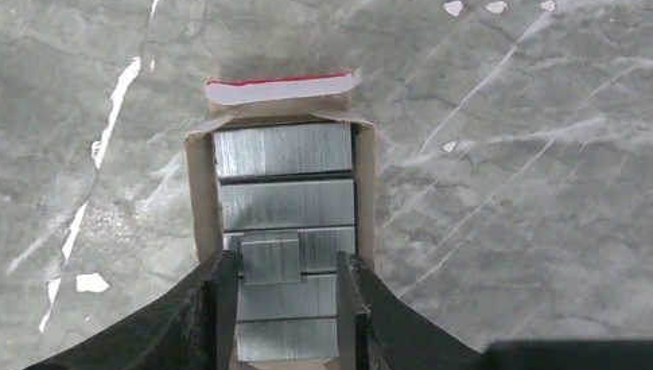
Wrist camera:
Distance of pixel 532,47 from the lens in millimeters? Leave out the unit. 152
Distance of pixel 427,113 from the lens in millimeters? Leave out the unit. 155
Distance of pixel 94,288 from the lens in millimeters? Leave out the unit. 161
